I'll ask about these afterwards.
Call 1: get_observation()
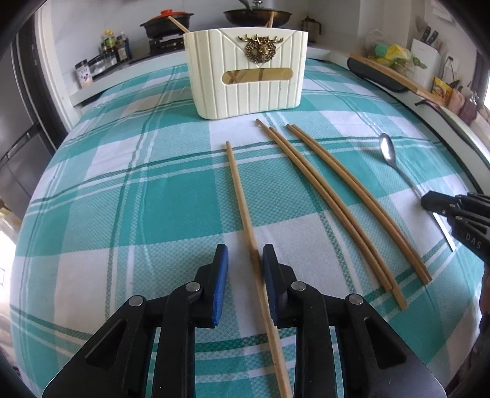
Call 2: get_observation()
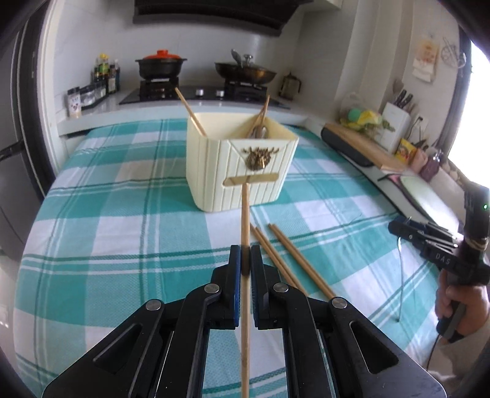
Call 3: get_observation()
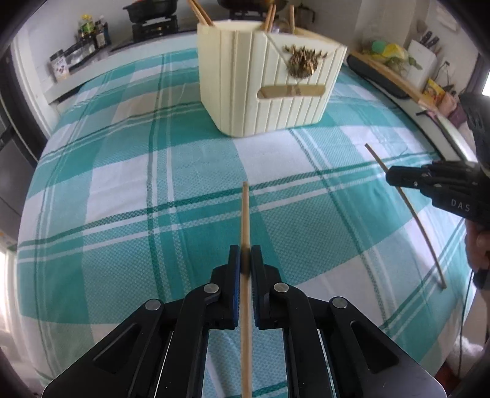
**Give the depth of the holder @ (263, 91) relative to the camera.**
16.7 centimetres

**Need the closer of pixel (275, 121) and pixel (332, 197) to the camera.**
pixel (332, 197)

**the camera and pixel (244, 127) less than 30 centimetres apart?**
yes

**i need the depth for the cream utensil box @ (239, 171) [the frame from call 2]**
26.6 centimetres

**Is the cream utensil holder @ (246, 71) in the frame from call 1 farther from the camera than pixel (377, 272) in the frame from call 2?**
no

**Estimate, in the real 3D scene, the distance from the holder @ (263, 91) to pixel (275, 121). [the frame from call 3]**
4.9 centimetres

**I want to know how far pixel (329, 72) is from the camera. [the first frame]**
44.2 centimetres

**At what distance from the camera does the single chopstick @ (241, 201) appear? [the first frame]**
15.2 centimetres

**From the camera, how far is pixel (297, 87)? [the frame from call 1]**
22.9 centimetres

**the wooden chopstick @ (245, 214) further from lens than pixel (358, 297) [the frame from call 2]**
no

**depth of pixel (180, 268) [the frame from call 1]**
12.2 centimetres

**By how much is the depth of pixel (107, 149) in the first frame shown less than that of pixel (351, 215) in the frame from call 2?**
14.9 centimetres

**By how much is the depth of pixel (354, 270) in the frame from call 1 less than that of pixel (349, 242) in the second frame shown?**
19.0 centimetres

